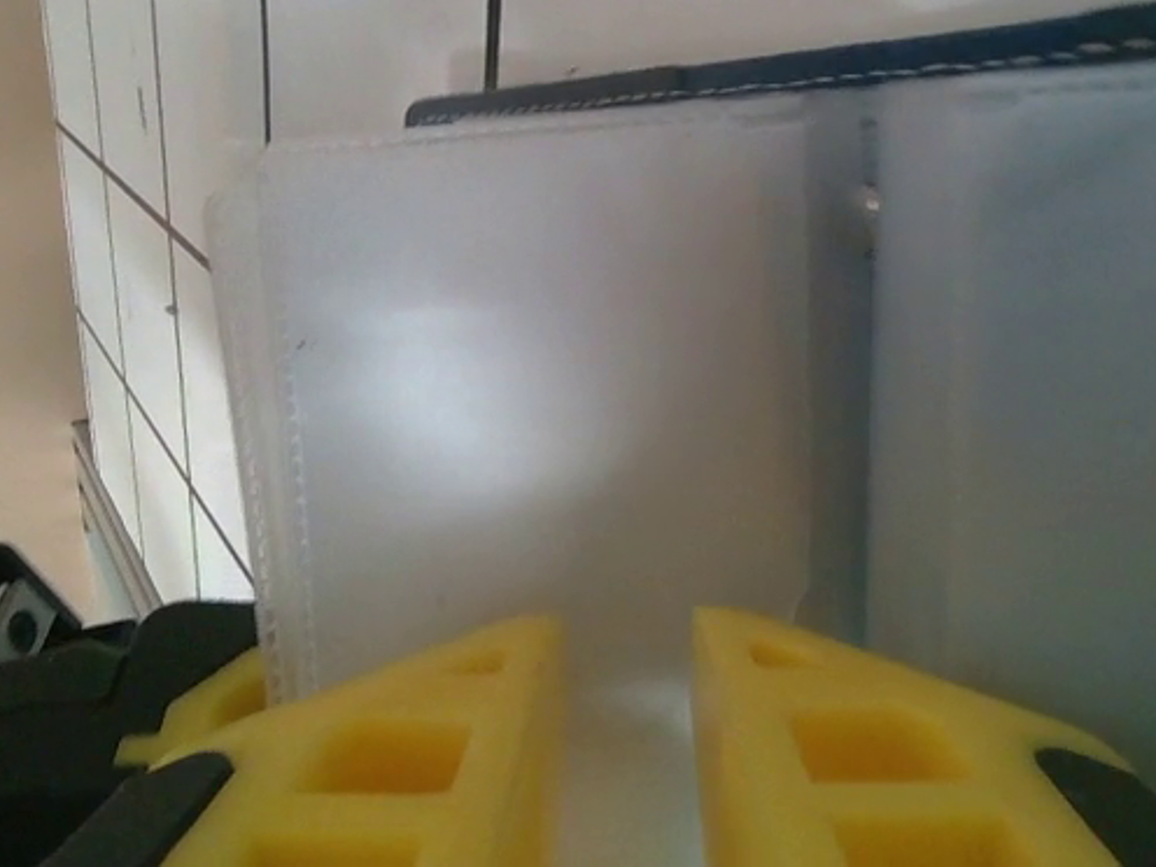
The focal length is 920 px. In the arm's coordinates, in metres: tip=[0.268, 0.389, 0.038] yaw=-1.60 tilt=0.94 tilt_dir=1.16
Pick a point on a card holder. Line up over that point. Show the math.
Card holder: at (539, 381)
Spot straight below the gripper: (631, 655)
Gap right in the image ≈ -0.008 m
Gap up in the image ≈ 0.028 m
Image right, in the arm's axes = (cos(yaw), sin(yaw)) = (cos(-1.60), sin(-1.60)) = (-0.029, -1.000)
Image up, in the arm's axes = (-sin(yaw), cos(yaw)) = (1.000, -0.029)
Move = gap right * image right + gap up * image up = -0.008 * (-0.029, -1.000) + 0.028 * (1.000, -0.029) = (0.028, 0.007) m
Target = tip + move = (0.268, 0.389) + (0.028, 0.007) = (0.296, 0.396) m
Distance to move = sqrt(0.028^2 + 0.007^2) = 0.029 m
Lined up before moving (within 0.02 m)? 0.029 >= 0.02, so no
